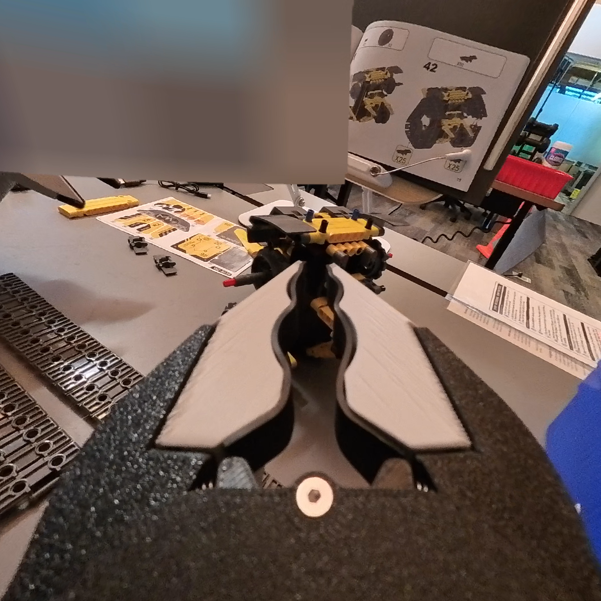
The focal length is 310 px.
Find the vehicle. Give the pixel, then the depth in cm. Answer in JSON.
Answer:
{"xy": [320, 242], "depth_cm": 21.5}

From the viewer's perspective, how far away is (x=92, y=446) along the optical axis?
0.218 feet

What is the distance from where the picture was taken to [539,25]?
26.9 cm

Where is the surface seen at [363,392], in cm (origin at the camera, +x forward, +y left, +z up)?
(7.4, -1.5, -2.2)

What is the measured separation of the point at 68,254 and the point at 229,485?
36.0 cm

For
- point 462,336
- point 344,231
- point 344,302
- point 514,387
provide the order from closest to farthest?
1. point 344,302
2. point 344,231
3. point 514,387
4. point 462,336

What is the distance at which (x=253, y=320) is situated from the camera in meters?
0.099

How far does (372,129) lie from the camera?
332mm

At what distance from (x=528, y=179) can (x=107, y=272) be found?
165.3cm

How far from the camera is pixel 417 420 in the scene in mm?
67

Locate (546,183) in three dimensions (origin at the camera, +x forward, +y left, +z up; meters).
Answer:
(1.293, -1.083, 0.512)

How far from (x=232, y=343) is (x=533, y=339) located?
45.0 centimetres

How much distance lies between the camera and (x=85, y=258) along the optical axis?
334mm

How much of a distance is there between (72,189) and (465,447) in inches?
11.48

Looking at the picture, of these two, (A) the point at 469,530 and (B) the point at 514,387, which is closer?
(A) the point at 469,530

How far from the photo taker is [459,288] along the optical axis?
46.8 cm

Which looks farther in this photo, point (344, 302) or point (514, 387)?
point (514, 387)

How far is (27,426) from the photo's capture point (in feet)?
0.626
